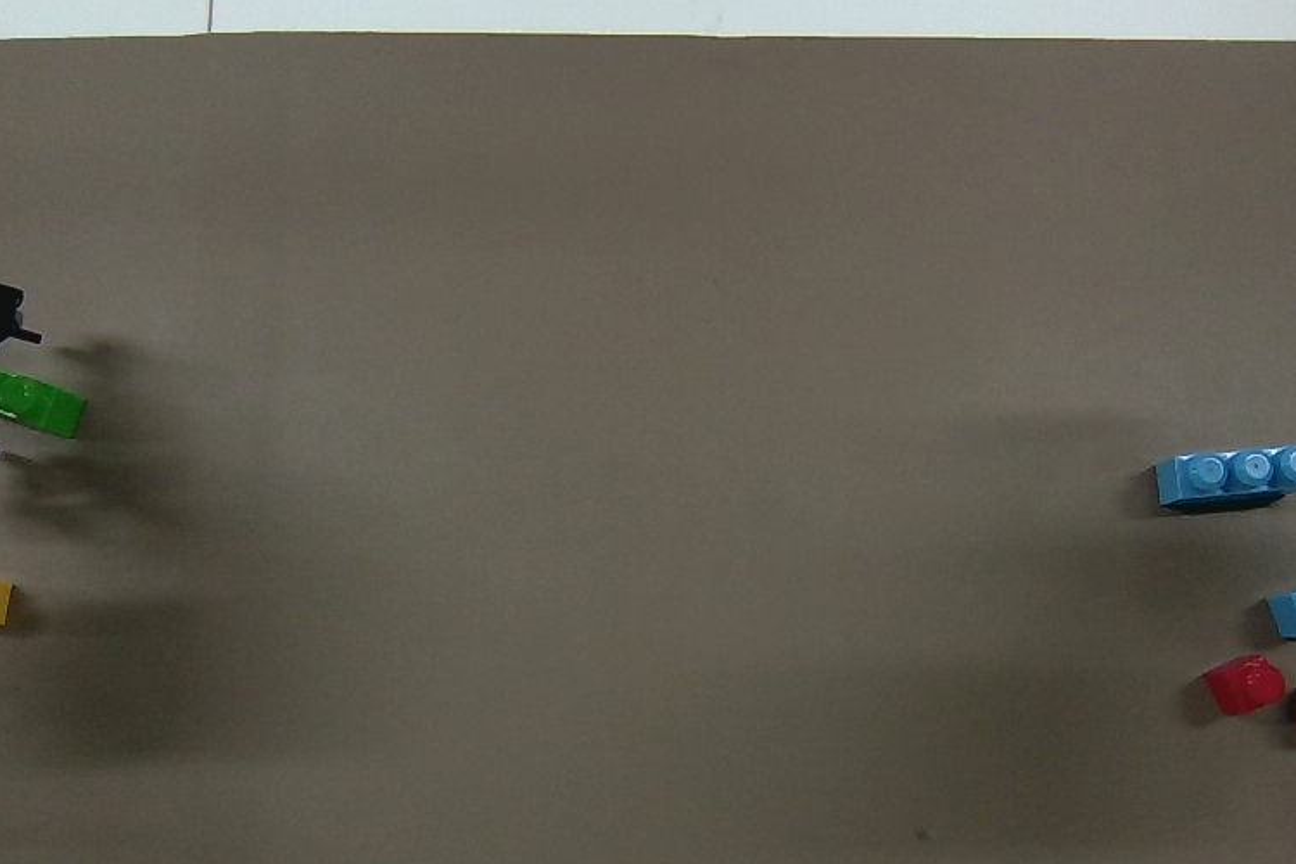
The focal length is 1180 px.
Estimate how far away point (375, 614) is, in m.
0.85
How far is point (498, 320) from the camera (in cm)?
88.0
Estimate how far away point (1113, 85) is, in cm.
89.3
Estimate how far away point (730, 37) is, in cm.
89.8
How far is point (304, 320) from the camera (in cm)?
88.0
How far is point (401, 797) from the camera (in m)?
0.84
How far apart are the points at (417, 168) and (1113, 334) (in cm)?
53.4
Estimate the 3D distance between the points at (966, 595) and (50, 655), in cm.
65.8
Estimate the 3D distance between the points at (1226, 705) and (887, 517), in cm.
27.3
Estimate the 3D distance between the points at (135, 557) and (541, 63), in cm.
47.1
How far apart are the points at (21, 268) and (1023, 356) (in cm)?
74.7
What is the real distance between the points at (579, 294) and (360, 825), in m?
0.41
